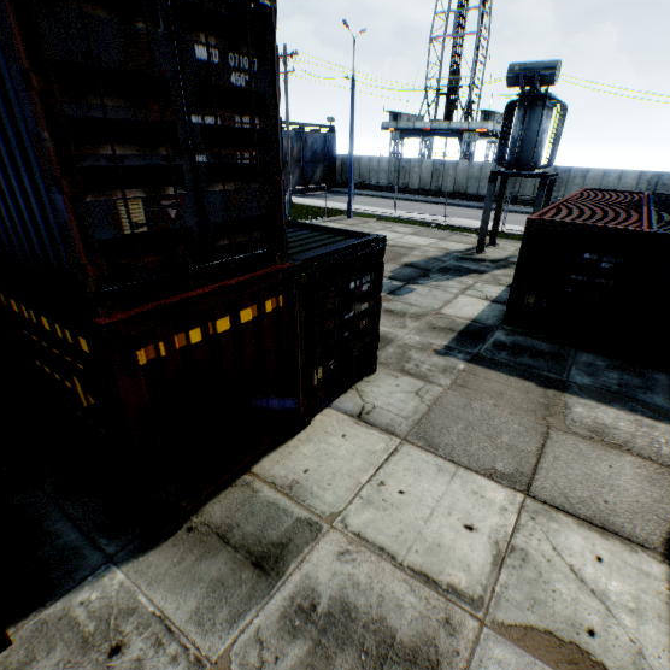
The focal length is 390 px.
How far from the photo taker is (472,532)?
498 centimetres

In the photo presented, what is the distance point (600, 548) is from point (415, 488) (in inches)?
97.1

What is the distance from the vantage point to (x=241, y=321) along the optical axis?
197 inches

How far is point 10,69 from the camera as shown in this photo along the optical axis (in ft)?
10.6

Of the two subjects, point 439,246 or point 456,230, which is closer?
point 439,246

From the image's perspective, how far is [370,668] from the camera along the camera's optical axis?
3650 millimetres

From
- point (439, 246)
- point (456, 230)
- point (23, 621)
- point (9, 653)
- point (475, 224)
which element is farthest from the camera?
point (475, 224)

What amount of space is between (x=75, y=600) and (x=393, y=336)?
26.2 feet

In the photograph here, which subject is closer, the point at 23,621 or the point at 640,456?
the point at 23,621

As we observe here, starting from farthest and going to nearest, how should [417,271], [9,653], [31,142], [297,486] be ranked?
[417,271]
[297,486]
[9,653]
[31,142]

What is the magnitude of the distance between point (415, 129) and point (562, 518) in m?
49.7

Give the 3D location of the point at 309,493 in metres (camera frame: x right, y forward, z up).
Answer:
(-0.37, 5.58, -2.33)

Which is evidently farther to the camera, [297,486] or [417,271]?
[417,271]

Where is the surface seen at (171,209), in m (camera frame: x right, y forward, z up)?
(-1.68, 4.12, 1.29)

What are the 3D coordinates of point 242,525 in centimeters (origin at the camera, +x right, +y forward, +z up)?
(-122, 510, -255)

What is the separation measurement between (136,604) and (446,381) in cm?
647

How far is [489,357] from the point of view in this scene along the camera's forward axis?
30.5ft

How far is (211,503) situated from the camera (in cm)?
544

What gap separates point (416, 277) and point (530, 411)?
8529mm

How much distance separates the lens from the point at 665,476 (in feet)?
19.1

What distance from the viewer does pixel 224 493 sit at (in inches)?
220

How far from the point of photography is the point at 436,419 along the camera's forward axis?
23.3 ft

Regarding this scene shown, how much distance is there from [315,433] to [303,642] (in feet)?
10.6
